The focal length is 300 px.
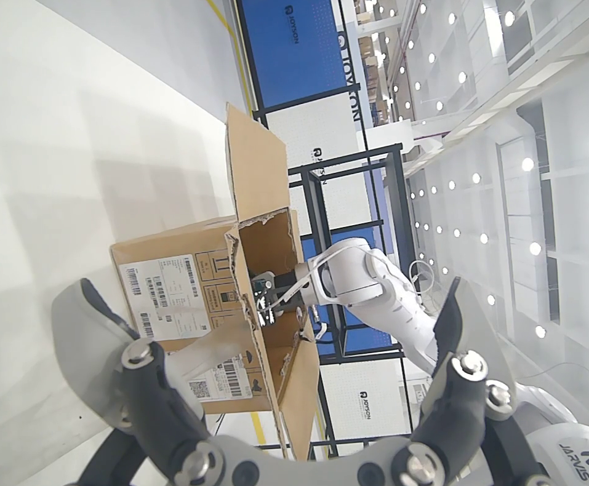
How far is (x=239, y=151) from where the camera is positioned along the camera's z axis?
33.0 centimetres

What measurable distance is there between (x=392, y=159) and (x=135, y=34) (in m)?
1.501

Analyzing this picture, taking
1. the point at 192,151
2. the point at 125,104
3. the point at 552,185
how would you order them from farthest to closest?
the point at 552,185, the point at 192,151, the point at 125,104

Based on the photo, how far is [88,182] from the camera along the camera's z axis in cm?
34.4

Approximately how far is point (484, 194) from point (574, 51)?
2231 mm

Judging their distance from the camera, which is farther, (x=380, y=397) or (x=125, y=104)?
(x=380, y=397)

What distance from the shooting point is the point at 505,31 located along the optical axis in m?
3.832

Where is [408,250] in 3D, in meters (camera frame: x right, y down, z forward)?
(0.431, 0.026, 1.095)

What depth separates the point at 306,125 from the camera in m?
3.244

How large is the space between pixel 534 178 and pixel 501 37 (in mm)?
1969

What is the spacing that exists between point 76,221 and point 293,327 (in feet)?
1.217

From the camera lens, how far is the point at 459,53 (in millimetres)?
4415

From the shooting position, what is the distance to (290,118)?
3.275 m

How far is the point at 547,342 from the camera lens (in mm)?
4021

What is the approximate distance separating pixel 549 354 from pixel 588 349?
63.3cm

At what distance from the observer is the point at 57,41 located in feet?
1.084

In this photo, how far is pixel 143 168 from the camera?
1.443 ft

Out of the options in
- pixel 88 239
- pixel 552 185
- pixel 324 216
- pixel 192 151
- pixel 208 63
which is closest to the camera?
pixel 88 239

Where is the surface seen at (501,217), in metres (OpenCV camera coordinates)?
(3.337, -0.426, 4.559)

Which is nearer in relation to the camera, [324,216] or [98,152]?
[98,152]

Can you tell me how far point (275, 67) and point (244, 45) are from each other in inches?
16.39

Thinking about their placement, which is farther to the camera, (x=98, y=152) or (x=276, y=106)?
(x=276, y=106)

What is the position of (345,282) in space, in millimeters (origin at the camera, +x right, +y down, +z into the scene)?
(82, 63, 469)
